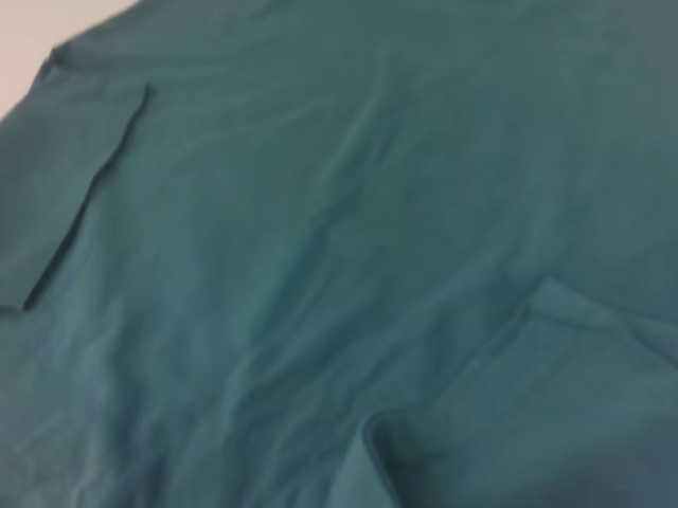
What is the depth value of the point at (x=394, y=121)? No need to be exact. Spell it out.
Three hundred eighty-four millimetres.

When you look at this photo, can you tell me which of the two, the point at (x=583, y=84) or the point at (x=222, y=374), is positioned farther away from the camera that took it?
The point at (x=583, y=84).

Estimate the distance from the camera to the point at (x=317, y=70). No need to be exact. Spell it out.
Four hundred thirty-two millimetres.

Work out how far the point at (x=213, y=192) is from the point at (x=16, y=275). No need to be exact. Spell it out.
One hundred sixteen millimetres.

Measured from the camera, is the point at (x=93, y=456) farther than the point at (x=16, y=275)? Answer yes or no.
No.

